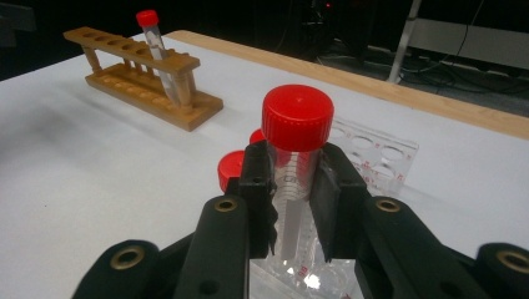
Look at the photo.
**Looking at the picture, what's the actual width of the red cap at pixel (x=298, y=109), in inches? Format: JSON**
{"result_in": 0.7}

